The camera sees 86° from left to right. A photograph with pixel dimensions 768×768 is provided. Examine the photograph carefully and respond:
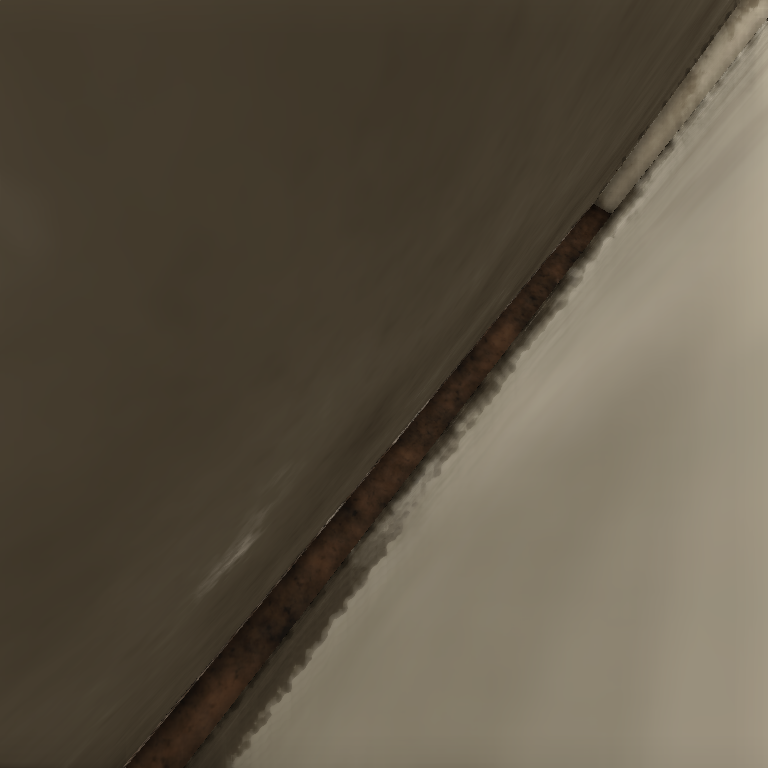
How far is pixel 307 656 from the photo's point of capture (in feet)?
0.633

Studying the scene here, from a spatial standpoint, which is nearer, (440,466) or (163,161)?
(163,161)

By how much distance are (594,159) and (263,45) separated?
0.897m

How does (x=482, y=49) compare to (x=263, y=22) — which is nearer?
(x=263, y=22)

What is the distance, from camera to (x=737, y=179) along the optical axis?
3.45 inches

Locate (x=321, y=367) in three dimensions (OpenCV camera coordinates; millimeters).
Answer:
(-40, -11, 265)

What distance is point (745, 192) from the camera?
7.4 centimetres

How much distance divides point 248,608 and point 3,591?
2.823 feet

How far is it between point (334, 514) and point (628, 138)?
1.355m

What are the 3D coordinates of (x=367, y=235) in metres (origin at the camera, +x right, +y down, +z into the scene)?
(-0.008, -0.071, 0.197)

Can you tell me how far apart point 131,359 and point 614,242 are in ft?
1.057

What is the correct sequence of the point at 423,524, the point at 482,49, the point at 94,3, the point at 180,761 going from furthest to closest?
the point at 180,761 > the point at 482,49 > the point at 423,524 > the point at 94,3

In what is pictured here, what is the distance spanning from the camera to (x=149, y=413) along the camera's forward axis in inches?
5.72

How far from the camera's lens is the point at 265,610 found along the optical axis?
3.538 ft

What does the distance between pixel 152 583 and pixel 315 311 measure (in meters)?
0.211

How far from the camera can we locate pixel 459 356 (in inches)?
47.84

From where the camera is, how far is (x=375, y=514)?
1225mm

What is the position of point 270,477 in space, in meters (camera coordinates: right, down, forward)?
(-0.093, 0.077, 0.336)

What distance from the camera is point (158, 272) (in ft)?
0.357

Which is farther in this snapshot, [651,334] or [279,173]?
[279,173]

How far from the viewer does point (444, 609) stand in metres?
0.061

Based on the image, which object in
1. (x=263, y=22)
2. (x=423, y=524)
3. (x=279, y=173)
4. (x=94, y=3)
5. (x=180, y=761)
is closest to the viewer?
(x=94, y=3)

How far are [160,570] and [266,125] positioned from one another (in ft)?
0.876
